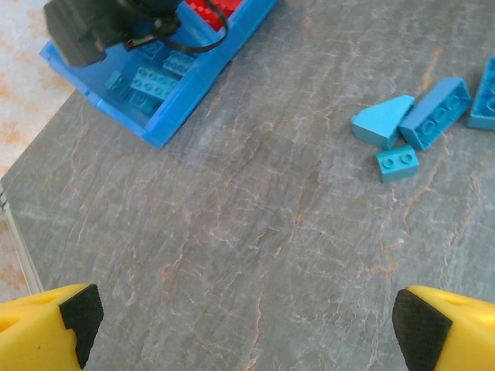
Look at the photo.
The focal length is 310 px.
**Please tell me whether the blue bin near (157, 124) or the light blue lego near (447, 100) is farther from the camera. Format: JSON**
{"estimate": "blue bin"}

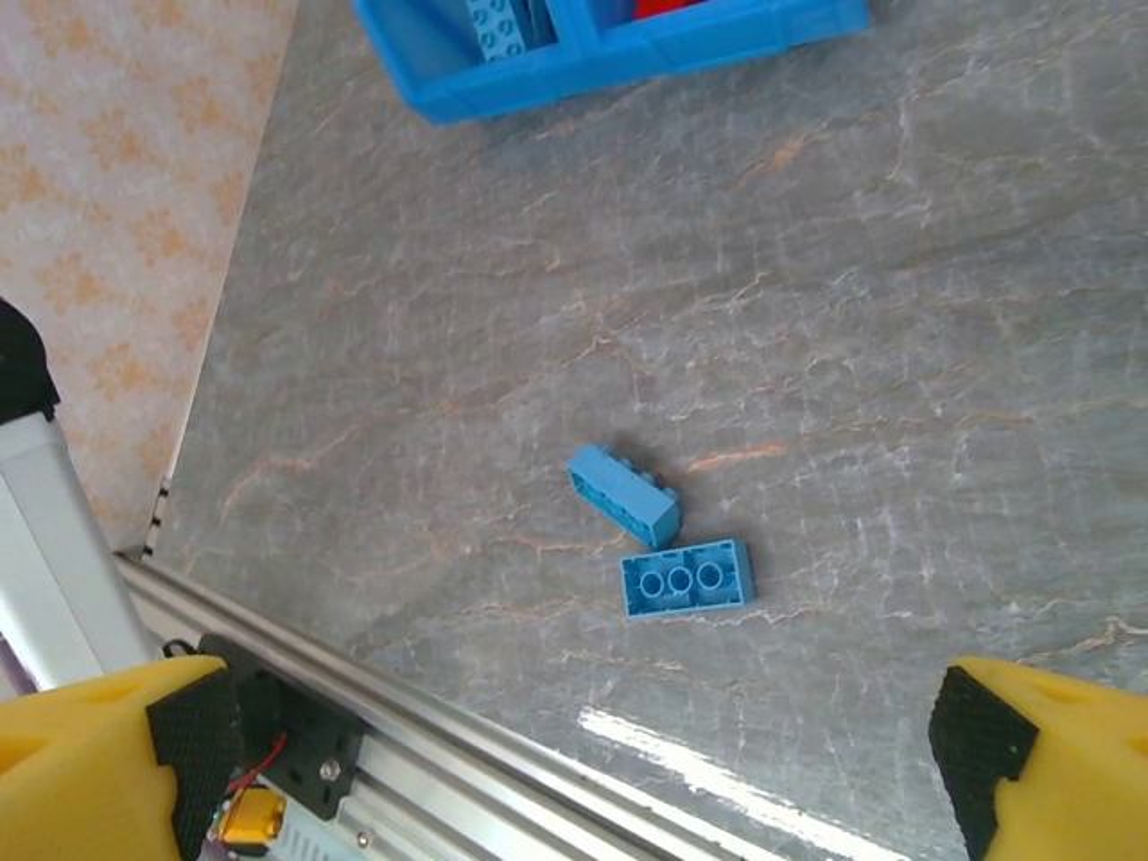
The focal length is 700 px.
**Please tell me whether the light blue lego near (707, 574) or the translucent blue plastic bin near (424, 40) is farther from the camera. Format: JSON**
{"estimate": "translucent blue plastic bin"}

